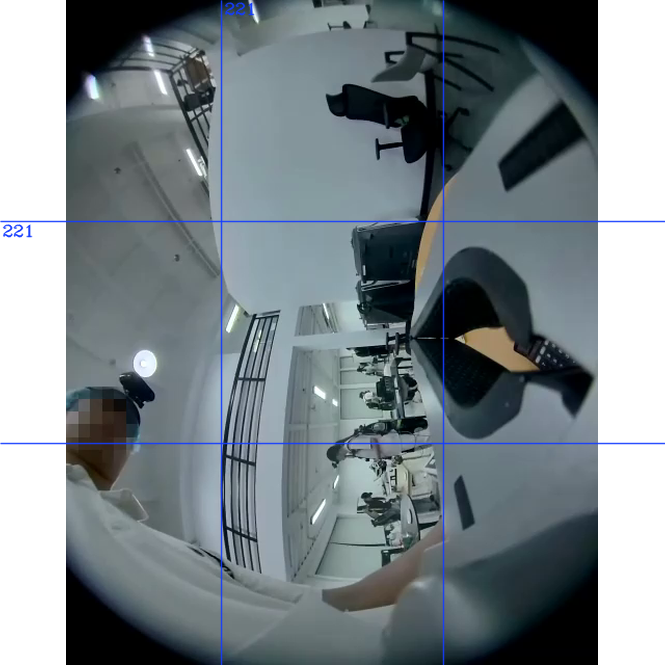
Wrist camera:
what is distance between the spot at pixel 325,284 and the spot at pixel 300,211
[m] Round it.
Somewhere around 1.2 metres.
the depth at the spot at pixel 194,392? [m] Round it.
Close to 2.7 metres.
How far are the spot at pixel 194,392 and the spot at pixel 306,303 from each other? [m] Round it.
About 3.1 metres apart.
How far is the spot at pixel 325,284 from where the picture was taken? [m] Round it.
2.6 metres, roughly.
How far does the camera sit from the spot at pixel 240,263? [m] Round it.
It's roughly 2.2 metres from the lens.
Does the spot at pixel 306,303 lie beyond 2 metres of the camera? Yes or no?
Yes.
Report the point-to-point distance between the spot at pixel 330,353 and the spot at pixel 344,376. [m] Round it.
It's about 1.1 metres.
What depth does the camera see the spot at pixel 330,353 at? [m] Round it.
Estimated at 5.2 metres.
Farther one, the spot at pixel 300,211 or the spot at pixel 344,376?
The spot at pixel 344,376.
